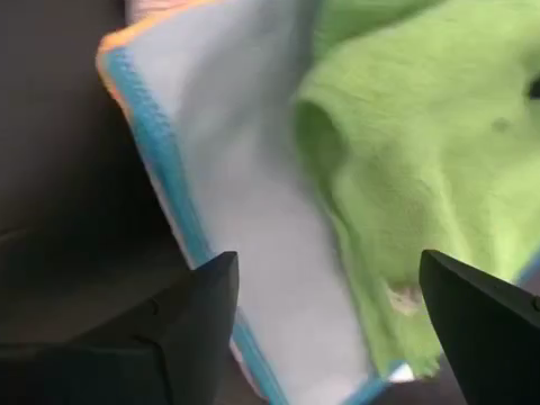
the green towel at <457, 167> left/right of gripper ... right
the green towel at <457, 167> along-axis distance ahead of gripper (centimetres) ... 10
